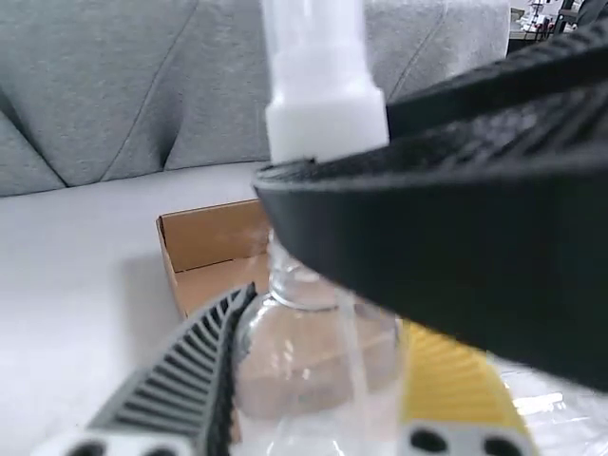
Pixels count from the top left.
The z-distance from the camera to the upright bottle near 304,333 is 95 millimeters.
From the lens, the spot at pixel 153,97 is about 408 millimeters away.
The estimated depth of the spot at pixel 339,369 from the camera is 94 millimeters.
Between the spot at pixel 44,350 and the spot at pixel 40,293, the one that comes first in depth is the spot at pixel 44,350.
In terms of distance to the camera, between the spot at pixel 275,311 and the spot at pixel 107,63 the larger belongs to the spot at pixel 107,63.
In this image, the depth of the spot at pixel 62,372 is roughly 267 millimeters.
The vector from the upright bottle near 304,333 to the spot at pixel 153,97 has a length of 375 millimeters.
